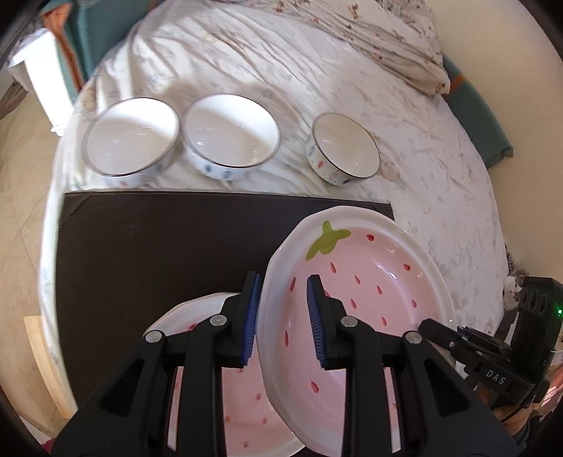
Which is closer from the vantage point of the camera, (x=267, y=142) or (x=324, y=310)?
(x=324, y=310)

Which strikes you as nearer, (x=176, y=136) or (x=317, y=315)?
(x=317, y=315)

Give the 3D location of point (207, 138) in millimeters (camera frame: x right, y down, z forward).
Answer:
(-99, -114, 256)

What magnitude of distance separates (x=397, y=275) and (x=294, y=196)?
16.6 centimetres

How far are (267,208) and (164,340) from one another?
209 millimetres

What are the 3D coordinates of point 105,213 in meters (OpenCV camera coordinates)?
(-0.202, -0.014, 0.184)

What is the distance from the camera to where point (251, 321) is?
8.6 cm

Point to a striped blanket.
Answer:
(397,42)

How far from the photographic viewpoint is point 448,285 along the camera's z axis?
316mm

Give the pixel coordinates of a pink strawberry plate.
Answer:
(369, 291)

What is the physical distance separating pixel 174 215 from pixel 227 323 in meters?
0.18

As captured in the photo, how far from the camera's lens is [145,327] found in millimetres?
169

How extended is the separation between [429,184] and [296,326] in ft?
1.49

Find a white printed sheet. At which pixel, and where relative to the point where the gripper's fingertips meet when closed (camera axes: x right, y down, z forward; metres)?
[440,169], offset (0.419, -0.186, 0.324)

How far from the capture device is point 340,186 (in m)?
0.32

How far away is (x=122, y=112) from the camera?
18.1cm

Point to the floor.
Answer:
[20, 210]

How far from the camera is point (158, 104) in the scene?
19.6cm

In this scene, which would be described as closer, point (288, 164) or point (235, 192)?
point (235, 192)

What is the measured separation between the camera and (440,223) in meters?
0.37

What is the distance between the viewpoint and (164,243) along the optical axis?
0.20m

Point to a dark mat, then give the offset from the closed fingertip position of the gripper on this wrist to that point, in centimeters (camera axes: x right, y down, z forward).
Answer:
(158, 239), offset (-13.2, -2.0, 7.2)
